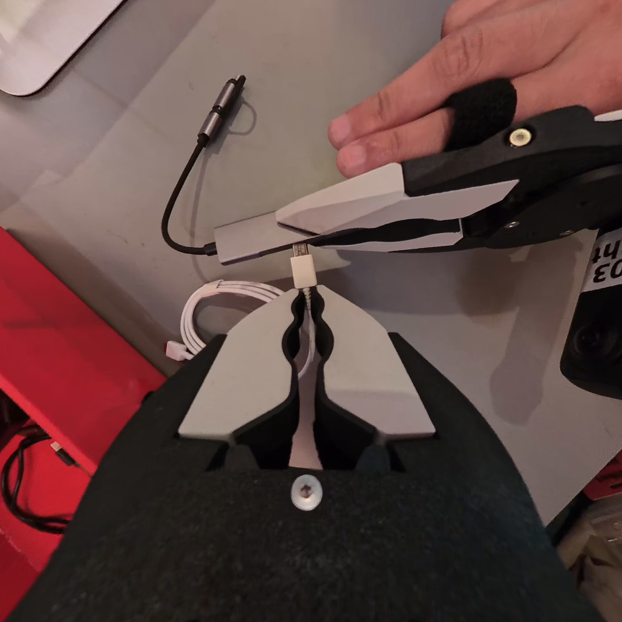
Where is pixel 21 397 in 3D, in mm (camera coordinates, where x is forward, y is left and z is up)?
(108, 120, -36)

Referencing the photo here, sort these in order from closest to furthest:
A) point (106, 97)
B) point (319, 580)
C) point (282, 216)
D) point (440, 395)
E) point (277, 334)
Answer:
point (319, 580) → point (440, 395) → point (277, 334) → point (282, 216) → point (106, 97)

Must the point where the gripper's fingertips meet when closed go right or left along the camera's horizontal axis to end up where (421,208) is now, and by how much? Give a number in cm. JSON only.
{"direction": "right", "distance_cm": 4.9}

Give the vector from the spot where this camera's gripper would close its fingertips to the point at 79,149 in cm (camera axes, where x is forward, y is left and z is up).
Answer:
(7.7, 19.3, 12.6)

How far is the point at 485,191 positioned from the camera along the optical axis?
0.102 metres

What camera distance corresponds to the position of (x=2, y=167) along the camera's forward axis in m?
0.223

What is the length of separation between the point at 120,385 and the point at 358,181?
0.579 feet

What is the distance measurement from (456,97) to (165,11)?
0.895ft

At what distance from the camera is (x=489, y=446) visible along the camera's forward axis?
0.060 metres

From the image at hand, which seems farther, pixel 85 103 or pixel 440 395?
pixel 85 103

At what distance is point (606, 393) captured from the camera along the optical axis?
0.347 ft

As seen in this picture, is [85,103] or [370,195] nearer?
[370,195]

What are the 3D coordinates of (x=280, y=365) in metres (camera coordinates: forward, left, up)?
(0.081, 0.009, -0.017)

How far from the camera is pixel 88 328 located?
0.186m

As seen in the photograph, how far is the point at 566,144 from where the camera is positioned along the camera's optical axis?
0.081 m

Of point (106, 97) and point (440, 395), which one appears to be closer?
point (440, 395)

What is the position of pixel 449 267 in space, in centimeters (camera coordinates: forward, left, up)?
(19.9, -10.6, 3.3)

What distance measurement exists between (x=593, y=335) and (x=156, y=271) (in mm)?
272

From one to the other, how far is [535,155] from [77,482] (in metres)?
0.344

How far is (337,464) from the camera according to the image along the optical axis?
19.6 cm

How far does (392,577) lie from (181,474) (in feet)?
0.141

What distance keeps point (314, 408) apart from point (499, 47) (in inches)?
8.34

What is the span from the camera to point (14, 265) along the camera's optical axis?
0.185 metres

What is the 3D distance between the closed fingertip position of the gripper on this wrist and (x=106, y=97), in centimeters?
25.2

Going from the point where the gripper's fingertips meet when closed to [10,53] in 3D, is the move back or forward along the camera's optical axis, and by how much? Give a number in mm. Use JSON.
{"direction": "forward", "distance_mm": 78}

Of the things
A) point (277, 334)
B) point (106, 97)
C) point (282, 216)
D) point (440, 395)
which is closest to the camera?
point (440, 395)

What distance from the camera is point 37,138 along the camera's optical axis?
222 mm
